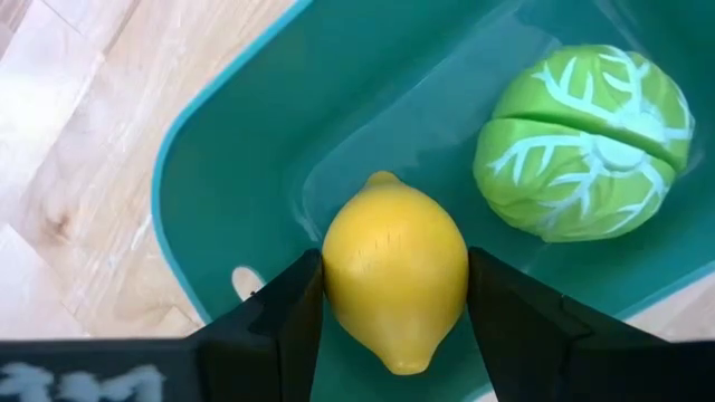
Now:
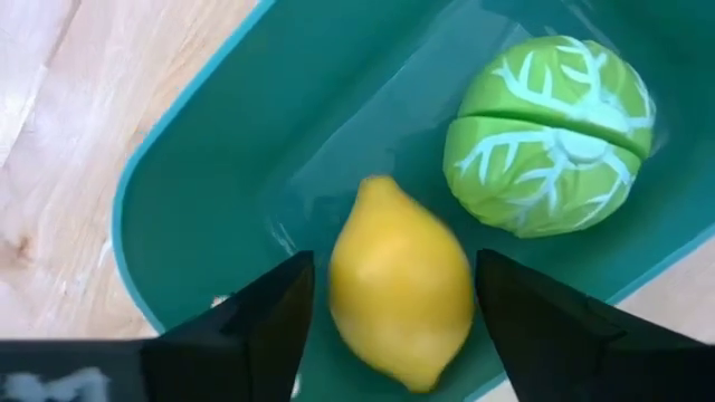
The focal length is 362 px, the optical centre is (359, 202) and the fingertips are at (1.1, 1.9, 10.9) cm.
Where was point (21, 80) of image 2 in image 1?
[79, 67]
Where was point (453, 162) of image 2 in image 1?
[485, 162]
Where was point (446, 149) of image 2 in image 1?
[478, 149]
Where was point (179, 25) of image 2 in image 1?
[234, 22]
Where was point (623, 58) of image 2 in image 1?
[665, 71]
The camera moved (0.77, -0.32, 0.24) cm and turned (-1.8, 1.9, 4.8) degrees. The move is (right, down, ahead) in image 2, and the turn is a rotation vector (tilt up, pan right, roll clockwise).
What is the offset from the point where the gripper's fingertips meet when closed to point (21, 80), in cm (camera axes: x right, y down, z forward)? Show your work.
In image 1: (79, 67)
Lens distortion: small
Corrected for the turn = (79, 67) rotated by (1.8, -1.9, -4.8) degrees = (45, 75)
Parallax in x = 45 - 21 = 24 px
Pixels from centre = 45 - 359 = -314 px
Depth = (focal length * move right - pixels from centre * move ahead) / parallax = (362 * 0.77 - (-314) * 0.24) / 24 = (278.74 - (-75.36)) / 24 = 354.1 / 24 = 14.8 cm
Right of the camera ~ -14.0 cm
Down from the camera ~ -5.1 cm
From the fingertips = (right, down, depth) - fingertips = (-14.0, -5.1, 14.8) - (1.1, 1.9, 10.9) = (-15.1, -7.0, 3.9) cm
Would the fingertips close on that exact spot? no
